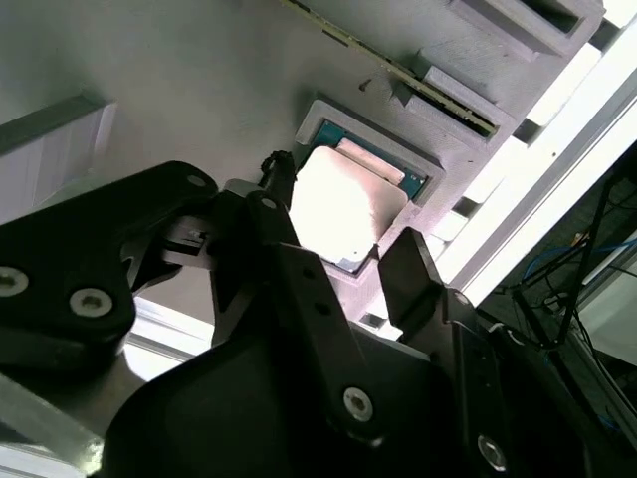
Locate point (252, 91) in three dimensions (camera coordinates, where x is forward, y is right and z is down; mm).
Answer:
(149, -25, -55)

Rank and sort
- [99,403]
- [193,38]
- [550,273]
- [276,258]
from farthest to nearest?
[550,273], [193,38], [276,258], [99,403]

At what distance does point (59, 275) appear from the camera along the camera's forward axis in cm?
6.7

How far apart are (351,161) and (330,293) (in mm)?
72

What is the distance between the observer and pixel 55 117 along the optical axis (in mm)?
131

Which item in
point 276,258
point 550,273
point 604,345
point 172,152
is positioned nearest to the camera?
point 276,258

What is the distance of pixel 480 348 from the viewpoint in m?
0.097

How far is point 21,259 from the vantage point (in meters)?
0.067

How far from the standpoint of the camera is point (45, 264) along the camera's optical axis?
0.068m

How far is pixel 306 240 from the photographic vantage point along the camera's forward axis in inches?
6.56

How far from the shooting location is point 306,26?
0.137 m

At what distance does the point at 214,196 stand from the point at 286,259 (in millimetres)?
34

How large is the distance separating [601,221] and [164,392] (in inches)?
52.33

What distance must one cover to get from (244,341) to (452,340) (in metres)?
0.052

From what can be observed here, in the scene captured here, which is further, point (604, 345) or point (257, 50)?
point (604, 345)

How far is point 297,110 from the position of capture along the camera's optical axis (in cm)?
15.3

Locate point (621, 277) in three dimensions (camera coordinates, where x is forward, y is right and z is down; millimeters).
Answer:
(1053, 822, 112)

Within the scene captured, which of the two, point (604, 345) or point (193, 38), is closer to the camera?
point (193, 38)

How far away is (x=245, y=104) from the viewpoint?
0.499 feet

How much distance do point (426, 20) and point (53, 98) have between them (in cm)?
14.4

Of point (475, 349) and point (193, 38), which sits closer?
point (475, 349)

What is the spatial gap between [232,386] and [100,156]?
0.448 feet

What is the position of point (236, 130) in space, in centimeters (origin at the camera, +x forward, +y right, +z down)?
(15.8, -3.2, -4.2)
